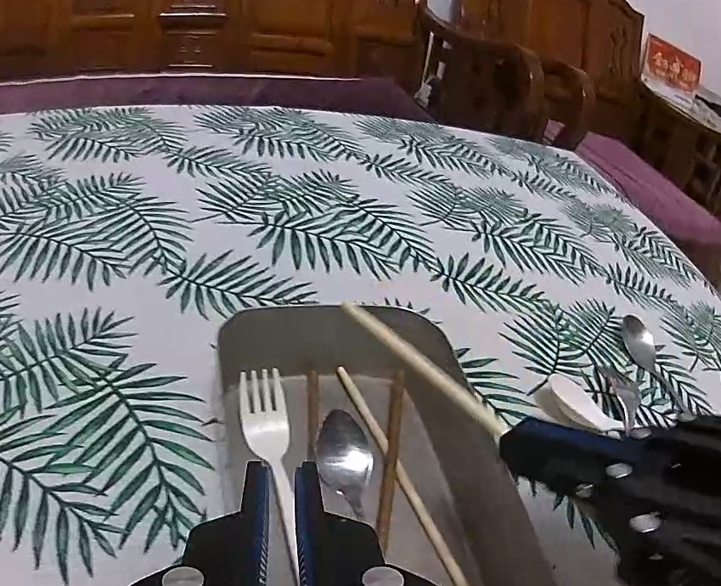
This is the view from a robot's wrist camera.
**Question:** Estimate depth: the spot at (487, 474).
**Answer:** 23.9 cm.

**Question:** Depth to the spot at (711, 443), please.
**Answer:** 15.0 cm.

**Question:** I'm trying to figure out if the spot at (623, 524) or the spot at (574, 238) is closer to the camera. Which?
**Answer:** The spot at (623, 524).

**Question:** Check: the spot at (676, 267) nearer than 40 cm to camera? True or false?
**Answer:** False.

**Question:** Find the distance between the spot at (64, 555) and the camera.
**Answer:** 18.6 cm.

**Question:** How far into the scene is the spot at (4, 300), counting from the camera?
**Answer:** 30.0 cm.

